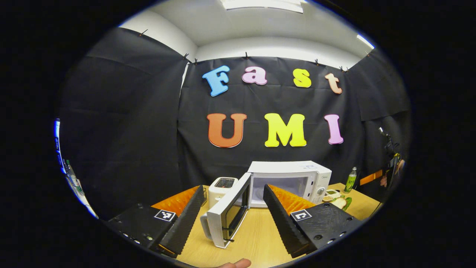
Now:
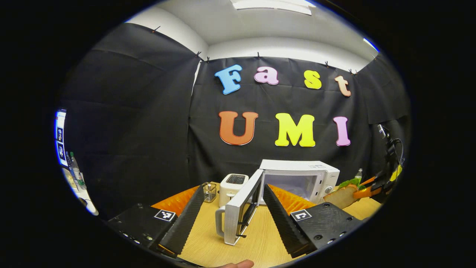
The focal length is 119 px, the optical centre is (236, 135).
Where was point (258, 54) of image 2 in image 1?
[246, 54]
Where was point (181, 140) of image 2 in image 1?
[170, 145]
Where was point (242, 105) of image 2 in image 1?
[230, 106]
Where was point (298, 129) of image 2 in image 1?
[288, 129]
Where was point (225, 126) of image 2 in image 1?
[213, 129]
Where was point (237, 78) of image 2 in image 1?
[224, 79]
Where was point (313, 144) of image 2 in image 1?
[304, 144]
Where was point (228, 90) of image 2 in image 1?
[215, 92]
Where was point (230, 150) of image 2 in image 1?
[219, 153]
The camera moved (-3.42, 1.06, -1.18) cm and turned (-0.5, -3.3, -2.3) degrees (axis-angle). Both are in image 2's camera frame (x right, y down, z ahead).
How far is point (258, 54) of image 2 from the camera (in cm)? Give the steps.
Match in image 1: (246, 54)
Lens distortion: too large to triangulate
Depth ≈ 101.2 cm
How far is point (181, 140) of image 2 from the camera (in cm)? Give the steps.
Match in image 1: (170, 145)
Lens distortion: too large to triangulate
Depth ≈ 88.4 cm
